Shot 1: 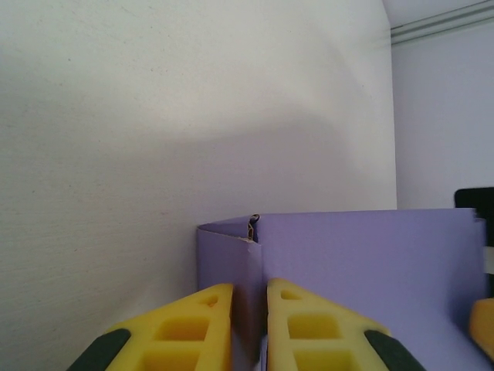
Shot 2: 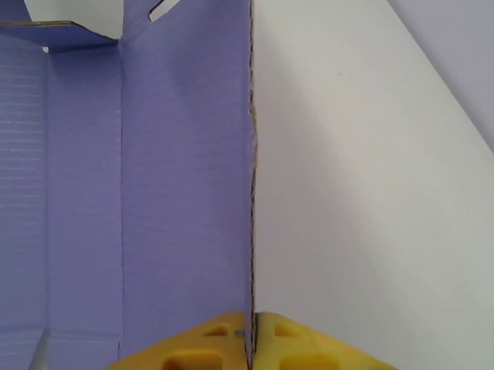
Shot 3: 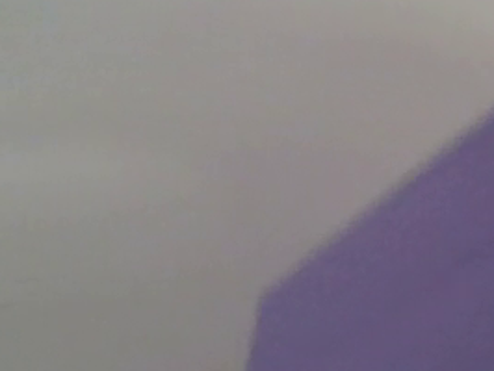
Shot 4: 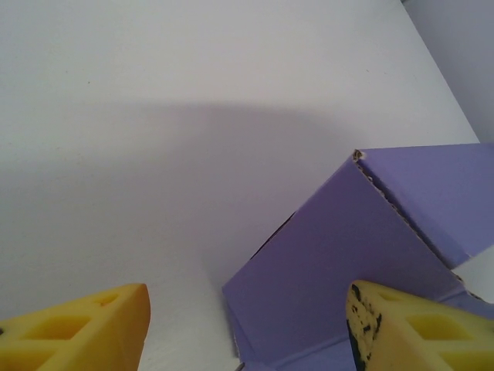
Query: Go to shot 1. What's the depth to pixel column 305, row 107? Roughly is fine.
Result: Roughly 220 mm
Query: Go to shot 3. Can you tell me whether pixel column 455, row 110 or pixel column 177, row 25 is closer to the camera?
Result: Pixel column 177, row 25
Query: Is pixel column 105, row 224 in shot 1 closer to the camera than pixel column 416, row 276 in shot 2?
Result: Yes
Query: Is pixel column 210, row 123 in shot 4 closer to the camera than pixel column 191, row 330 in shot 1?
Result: No
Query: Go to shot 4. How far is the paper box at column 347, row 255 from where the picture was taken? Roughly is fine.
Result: Roughly 93 mm
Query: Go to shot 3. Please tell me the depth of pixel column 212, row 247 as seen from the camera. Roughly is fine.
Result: Roughly 234 mm
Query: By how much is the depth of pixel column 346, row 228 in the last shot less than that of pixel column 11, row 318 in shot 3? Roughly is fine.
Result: 107 mm
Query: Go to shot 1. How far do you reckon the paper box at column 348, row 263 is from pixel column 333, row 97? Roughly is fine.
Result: Roughly 210 mm
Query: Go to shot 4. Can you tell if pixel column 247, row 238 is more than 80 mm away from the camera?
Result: Yes
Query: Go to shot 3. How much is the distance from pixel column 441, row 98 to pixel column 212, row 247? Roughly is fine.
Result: Roughly 143 mm
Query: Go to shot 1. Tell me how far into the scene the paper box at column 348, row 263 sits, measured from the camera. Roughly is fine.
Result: Roughly 108 mm
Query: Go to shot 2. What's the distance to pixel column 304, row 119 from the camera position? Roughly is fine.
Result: Roughly 364 mm
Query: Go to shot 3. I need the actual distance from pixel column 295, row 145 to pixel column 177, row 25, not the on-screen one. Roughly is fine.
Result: Roughly 61 mm
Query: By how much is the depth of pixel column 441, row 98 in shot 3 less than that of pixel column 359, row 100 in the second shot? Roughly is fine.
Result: 90 mm
